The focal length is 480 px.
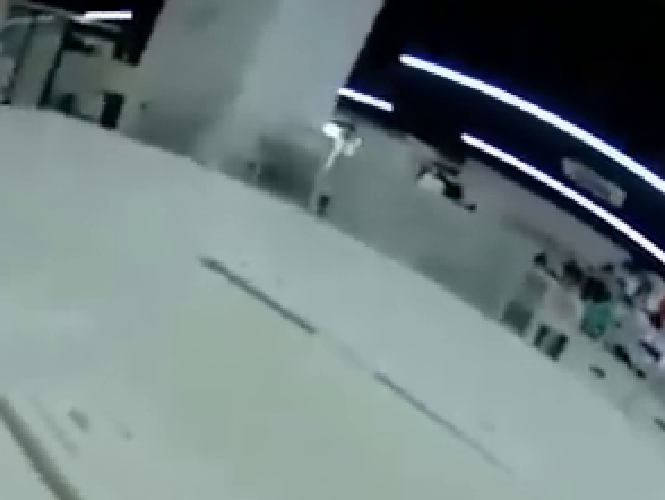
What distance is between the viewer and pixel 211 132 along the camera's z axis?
8.186 feet

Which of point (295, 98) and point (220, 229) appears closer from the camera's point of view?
point (220, 229)

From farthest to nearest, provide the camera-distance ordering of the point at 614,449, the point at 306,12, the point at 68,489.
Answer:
the point at 306,12, the point at 614,449, the point at 68,489

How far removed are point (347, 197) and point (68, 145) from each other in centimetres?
82.4

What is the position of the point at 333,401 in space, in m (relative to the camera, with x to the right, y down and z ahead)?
(0.001, 0.079, 0.240)

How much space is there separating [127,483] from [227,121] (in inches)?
98.44

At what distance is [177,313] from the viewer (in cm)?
26.0

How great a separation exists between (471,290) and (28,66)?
560.6 cm

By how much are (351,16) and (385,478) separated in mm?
3167

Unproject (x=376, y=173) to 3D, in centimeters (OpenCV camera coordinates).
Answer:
(12.6, -21.9, 133.0)

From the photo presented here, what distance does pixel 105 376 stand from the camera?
0.565 ft

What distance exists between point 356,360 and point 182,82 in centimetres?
269.4

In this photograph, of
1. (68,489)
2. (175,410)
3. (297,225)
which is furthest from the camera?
(297,225)

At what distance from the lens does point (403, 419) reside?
0.839 ft

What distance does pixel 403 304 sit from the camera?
21.43 inches

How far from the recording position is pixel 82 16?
4.241m

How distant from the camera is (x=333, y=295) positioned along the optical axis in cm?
43.6

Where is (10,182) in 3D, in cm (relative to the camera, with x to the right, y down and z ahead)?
(-31.1, -9.0, 39.9)

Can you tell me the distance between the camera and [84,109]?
446.4 centimetres

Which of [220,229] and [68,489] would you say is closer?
[68,489]

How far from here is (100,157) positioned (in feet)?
2.350

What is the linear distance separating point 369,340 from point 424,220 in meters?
0.892

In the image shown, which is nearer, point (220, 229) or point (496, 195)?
point (220, 229)
